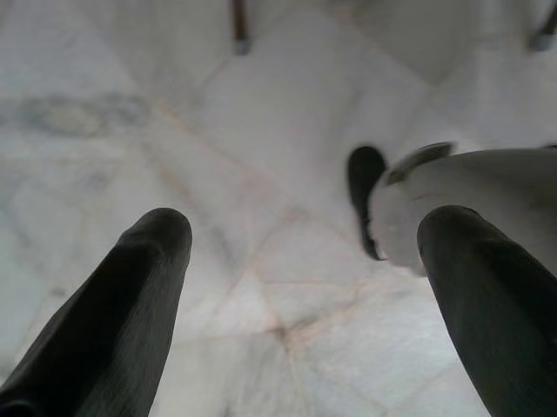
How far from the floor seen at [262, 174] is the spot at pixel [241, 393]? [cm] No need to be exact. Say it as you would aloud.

forty-one centimetres

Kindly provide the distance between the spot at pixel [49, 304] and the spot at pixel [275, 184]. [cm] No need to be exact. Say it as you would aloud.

fifty-one centimetres

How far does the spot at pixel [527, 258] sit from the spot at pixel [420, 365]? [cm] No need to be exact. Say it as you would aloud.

sixty-three centimetres

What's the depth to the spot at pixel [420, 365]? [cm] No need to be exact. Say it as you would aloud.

sixty-one centimetres

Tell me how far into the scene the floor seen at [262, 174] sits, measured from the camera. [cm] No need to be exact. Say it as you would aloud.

sixty centimetres

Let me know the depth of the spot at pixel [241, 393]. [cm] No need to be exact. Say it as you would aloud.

sixty-six centimetres

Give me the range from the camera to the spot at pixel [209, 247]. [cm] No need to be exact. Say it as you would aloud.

sixty-three centimetres

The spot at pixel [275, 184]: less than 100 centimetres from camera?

yes

